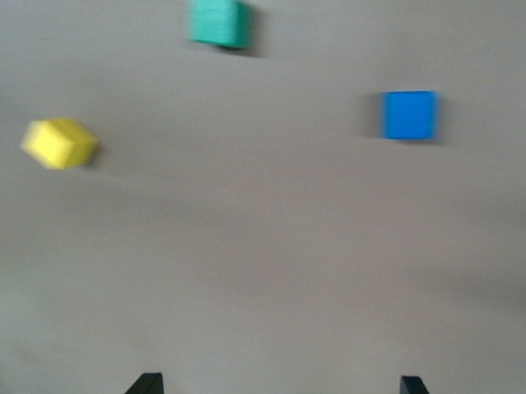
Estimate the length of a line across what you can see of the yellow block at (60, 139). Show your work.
Physical span ≈ 7.3 cm
Edges: (42, 163), (75, 122)
Span in the image = √((75 - 42)² + (163 - 122)²) = 53 px
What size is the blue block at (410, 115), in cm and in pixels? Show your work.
Physical span ≈ 5.6 cm
Edges: (383, 115), (436, 115)
Span in the image = 436 - 383 = 53 px
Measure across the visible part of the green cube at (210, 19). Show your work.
Physical span ≈ 6.8 cm
Edges: (189, 19), (249, 21)
Span in the image = √((249 - 189)² + (21 - 19)²) = 60 px
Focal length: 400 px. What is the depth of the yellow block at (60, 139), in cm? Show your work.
Depth = focal length × physical span / span in the image = 400 × 7.3 / 53 = 55.1 cm
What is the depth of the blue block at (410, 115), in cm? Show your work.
Depth = focal length × physical span / span in the image = 400 × 5.6 / 53 = 42.3 cm
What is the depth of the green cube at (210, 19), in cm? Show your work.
Depth = focal length × physical span / span in the image = 400 × 6.8 / 60 = 45.3 cm
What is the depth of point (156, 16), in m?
0.497
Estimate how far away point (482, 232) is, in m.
0.504
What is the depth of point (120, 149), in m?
0.575
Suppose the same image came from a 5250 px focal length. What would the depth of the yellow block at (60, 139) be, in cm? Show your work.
Depth = focal length × physical span / span in the image = 5250 × 7.3 / 53 = 723.1 cm
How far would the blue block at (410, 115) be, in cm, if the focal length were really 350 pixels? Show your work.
Depth = focal length × physical span / span in the image = 350 × 5.6 / 53 = 37.0 cm
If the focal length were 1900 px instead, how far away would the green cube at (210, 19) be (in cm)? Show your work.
Depth = focal length × physical span / span in the image = 1900 × 6.8 / 60 = 215.3 cm
